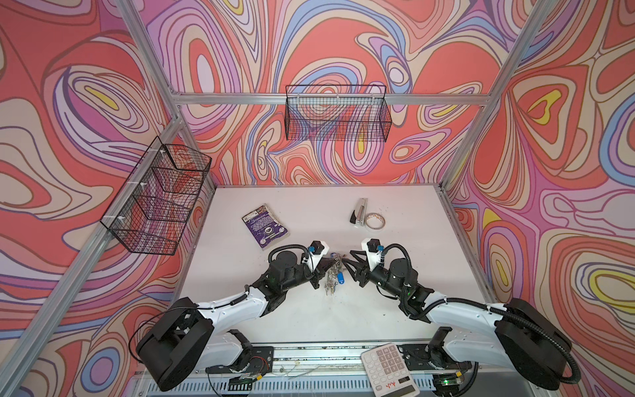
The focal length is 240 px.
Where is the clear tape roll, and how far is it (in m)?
(374, 220), 1.097 m
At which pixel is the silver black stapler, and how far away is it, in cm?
(358, 216), 109.1 cm
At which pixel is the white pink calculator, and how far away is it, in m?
(387, 373), 0.710 m
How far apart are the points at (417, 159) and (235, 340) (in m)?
1.062
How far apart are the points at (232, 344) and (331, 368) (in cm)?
32.3
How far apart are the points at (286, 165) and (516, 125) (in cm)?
91.5
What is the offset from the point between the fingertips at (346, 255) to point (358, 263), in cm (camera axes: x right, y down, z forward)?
2.6, 1.2, -7.2
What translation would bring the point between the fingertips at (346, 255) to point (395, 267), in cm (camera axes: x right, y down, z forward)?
11.1, 0.3, -15.8
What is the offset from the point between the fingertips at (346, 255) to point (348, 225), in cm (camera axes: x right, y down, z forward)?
4.0, -7.7, 29.2
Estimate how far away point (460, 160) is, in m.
1.160
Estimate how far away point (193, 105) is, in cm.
94.7
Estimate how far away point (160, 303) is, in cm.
85.5
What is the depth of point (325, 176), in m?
1.254
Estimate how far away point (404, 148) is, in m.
1.137
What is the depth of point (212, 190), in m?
1.246
